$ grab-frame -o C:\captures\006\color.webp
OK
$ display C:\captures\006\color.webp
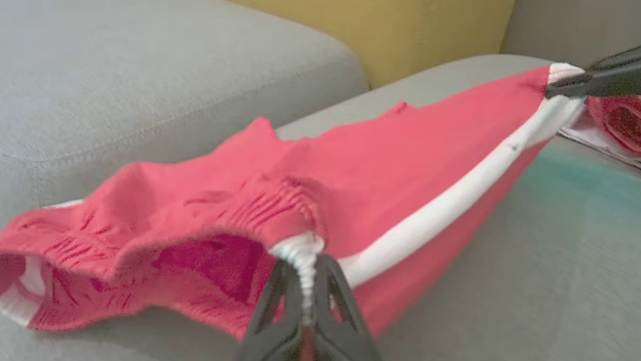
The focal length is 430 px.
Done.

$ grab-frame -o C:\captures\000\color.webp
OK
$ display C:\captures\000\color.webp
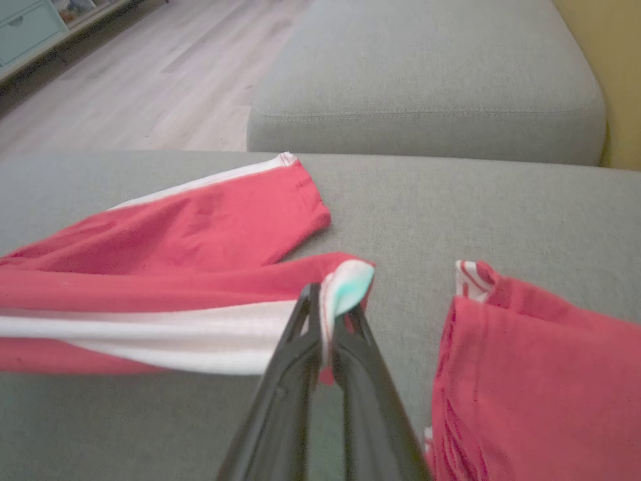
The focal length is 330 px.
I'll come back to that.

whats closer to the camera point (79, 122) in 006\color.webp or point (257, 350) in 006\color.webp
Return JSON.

{"estimate": "point (257, 350) in 006\\color.webp"}

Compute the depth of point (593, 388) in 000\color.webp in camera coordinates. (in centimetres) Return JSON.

{"estimate_cm": 15.0}

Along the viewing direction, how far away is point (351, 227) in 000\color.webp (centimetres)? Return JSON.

{"estimate_cm": 29.4}

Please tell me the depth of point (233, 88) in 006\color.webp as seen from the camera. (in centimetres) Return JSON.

{"estimate_cm": 54.9}

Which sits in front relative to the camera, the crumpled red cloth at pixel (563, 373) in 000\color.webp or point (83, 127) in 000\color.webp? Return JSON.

{"estimate": "crumpled red cloth at pixel (563, 373) in 000\\color.webp"}

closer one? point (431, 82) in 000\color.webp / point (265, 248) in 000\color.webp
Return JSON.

{"estimate": "point (265, 248) in 000\\color.webp"}

